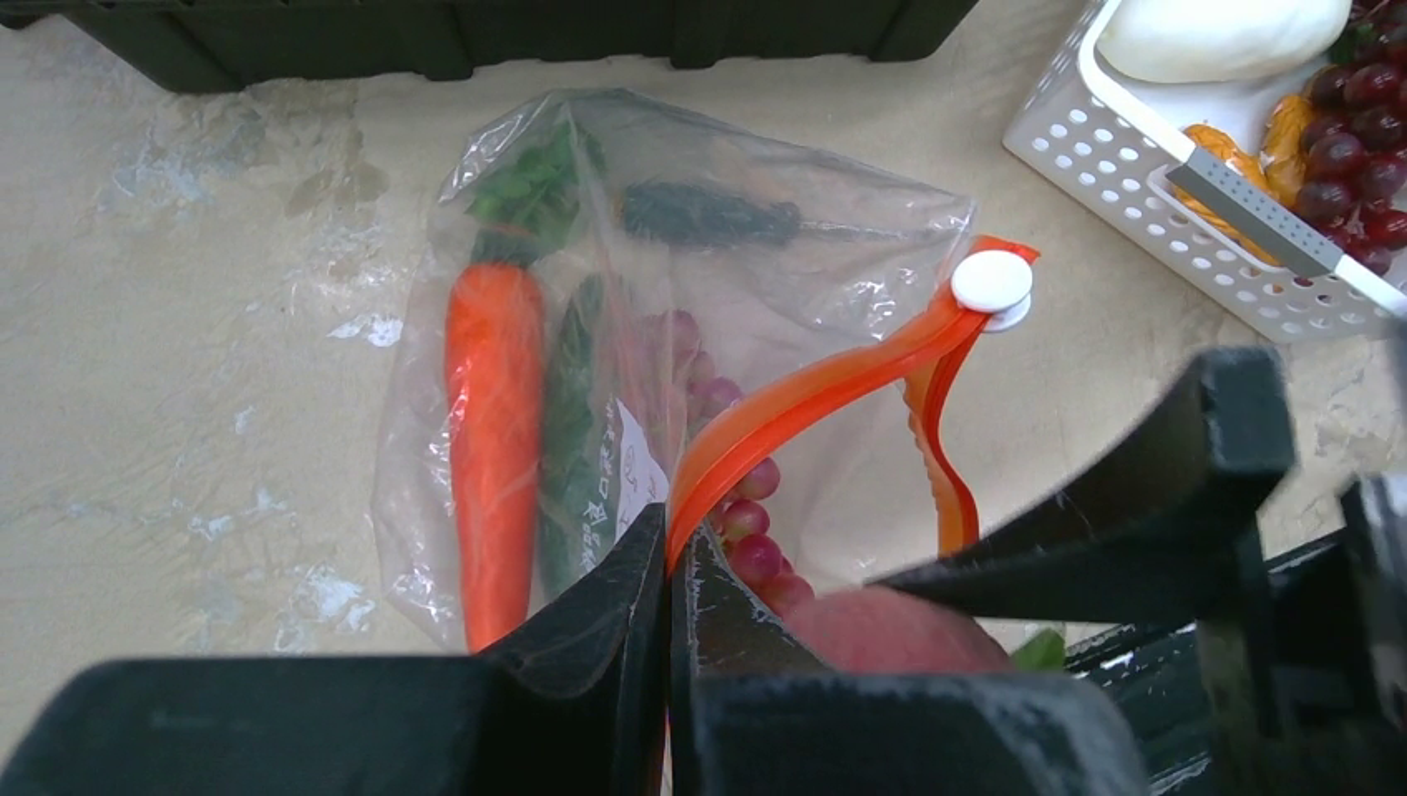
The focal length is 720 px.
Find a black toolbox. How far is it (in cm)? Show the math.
Position in the image: (208, 45)
Endpoints: (108, 46), (936, 46)
Apparent size = 936 - 108 = 828 px
True size: about 36.7 cm
Distance from the camera = focal length * true size / apparent size = 720 * 36.7 / 828 = 31.9 cm
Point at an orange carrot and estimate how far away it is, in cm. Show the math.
Position in the image: (495, 297)
Endpoints: (449, 456), (537, 457)
Apparent size = sqrt((537 - 449)^2 + (457 - 456)^2) = 88 px
True size: about 3.6 cm
Distance from the camera = focal length * true size / apparent size = 720 * 3.6 / 88 = 29.5 cm
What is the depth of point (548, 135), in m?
0.344
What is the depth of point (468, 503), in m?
0.290
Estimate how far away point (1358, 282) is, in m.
0.301
